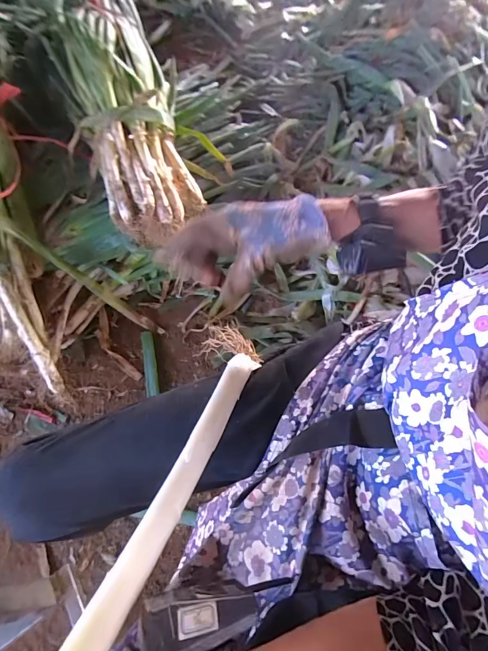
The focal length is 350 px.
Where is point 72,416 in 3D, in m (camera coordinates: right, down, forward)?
(-0.381, 0.204, 0.764)

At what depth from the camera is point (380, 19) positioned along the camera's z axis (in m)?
1.090

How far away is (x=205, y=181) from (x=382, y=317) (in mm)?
549

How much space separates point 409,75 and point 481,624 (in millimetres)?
1239

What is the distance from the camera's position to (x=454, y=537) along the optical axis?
207 millimetres

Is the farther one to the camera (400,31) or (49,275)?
(400,31)

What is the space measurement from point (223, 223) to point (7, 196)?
2.093ft

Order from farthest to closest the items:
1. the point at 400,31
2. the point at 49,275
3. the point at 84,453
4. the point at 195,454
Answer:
the point at 400,31
the point at 49,275
the point at 84,453
the point at 195,454

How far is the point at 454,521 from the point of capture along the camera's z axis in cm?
20.4

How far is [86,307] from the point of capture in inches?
32.71

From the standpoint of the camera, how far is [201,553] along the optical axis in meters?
0.333

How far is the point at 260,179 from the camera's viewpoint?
98.2 cm

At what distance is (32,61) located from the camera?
84.9 cm

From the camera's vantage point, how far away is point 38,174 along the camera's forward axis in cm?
81.4

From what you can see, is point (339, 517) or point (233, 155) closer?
point (339, 517)

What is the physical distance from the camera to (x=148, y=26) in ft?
5.243

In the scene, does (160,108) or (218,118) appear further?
(218,118)

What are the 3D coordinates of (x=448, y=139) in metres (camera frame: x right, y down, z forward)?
(0.522, -0.470, 0.893)

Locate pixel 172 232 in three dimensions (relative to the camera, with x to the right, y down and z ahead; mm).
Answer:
(-144, -185, 706)

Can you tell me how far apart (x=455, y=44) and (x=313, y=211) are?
1124 millimetres

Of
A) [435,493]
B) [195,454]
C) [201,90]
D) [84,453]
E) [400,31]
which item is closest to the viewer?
[435,493]

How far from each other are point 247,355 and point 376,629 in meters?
0.239

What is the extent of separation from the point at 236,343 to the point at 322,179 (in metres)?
0.780
